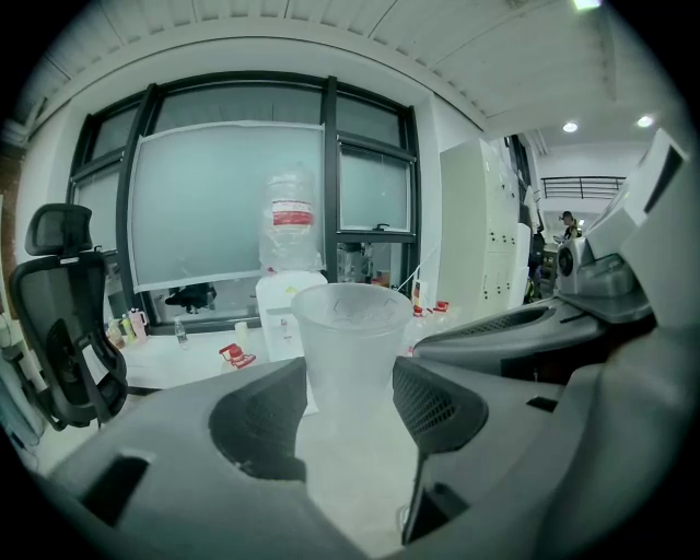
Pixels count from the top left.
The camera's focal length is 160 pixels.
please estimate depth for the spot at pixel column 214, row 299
roughly 114.6 centimeters

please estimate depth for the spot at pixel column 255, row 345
roughly 90.6 centimeters

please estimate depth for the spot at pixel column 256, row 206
roughly 104.2 centimeters

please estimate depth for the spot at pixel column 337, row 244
roughly 128.9 centimeters

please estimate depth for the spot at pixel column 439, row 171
roughly 124.6 centimeters

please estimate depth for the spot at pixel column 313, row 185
roughly 68.8 centimeters

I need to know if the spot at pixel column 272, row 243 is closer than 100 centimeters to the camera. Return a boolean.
true

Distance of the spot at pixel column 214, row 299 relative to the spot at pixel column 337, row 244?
roughly 112.7 centimeters

